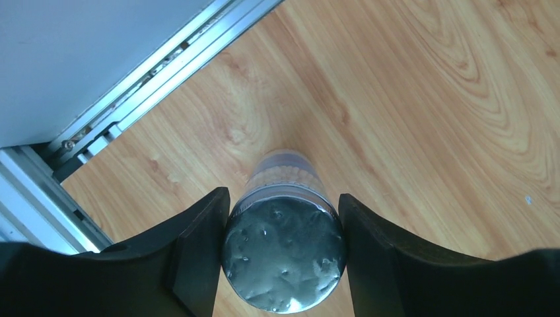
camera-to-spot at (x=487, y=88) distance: 0.258 m
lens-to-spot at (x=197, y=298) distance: 0.090 m
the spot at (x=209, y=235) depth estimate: 0.104 m
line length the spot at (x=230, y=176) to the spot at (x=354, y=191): 0.120 m
